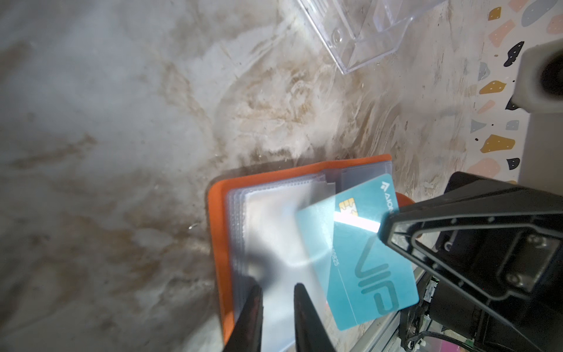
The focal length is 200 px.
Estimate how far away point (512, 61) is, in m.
0.437
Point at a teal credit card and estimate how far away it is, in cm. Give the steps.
Location: (366, 276)
Endpoints: (341, 192), (386, 314)
Span in pixels = √((386 - 341)² + (314 - 192)²) = 130 px
True span ≈ 7.9 cm
Depth = focal length × true span / span in pixels = 200 × 7.9 / 130 = 12.2 cm
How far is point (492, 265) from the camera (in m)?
0.108
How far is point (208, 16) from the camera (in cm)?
7.7
